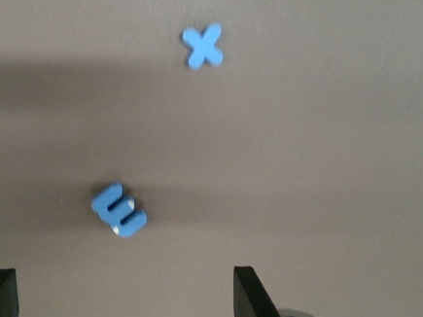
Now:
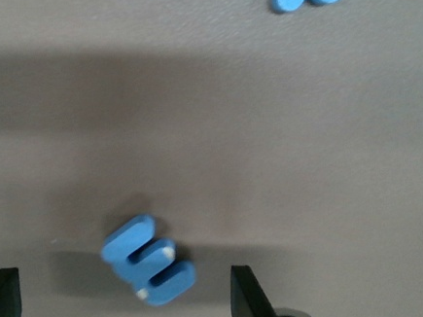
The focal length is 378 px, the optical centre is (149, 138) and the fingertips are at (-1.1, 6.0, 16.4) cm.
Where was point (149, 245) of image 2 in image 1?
[120, 201]
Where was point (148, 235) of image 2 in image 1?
[119, 194]
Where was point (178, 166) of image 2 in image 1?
[135, 153]
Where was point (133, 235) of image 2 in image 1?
[110, 194]
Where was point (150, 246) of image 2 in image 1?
[120, 201]
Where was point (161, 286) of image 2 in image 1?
[127, 224]
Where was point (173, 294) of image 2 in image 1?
[134, 229]
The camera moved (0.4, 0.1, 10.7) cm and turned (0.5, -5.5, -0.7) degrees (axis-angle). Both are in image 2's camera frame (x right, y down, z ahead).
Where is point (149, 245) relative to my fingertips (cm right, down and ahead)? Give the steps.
In image 1: (120, 201)
Lens distortion: small
With the camera's turn undone = (120, 201) rotated by (-0.5, 5.5, 0.7) degrees = (156, 204)
Disparity in y = 204 - 245 = -41 px
Pixels from centre = 204 - 138 = 66 px
Depth = (focal length · move down - pixels from centre · move ahead) / disparity = (378 · 0.1 - 66 · 10.7) / (-41) = (37.8 - 706.2) / (-41) = -668.4 / (-41) = 16.3 cm
Right of the camera = (x - centre x) · depth / focal length = (149 - 149) · 16.3 / 378 = 0.0 cm
Down from the camera = (y - centre y) · depth / focal length = (245 - 138) · 16.3 / 378 = 4.6 cm
From the fingertips = (right, down, depth) - fingertips = (0.0, 4.6, 16.3) - (-1.1, 6.0, 16.4) = (1.1, -1.4, -0.1) cm
Between the fingers? maybe
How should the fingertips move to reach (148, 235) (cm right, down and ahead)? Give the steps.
In image 1: (119, 194)
Lens distortion: small
With the camera's turn undone = (119, 194) rotated by (-0.5, 5.5, 0.7) degrees = (155, 197)
Disparity in y = 197 - 235 = -38 px
Pixels from centre = 197 - 138 = 59 px
Depth = (focal length · move down - pixels from centre · move ahead) / disparity = (378 · 0.1 - 59 · 10.7) / (-38) = (37.8 - 631.3) / (-38) = -593.5 / (-38) = 15.6 cm
Right of the camera = (x - centre x) · depth / focal length = (148 - 149) · 15.6 / 378 = 0.0 cm
Down from the camera = (y - centre y) · depth / focal length = (235 - 138) · 15.6 / 378 = 4.0 cm
From the fingertips = (right, down, depth) - fingertips = (0.0, 4.0, 15.6) - (-1.1, 6.0, 16.4) = (1.1, -2.0, -0.8) cm
Between the fingers? no
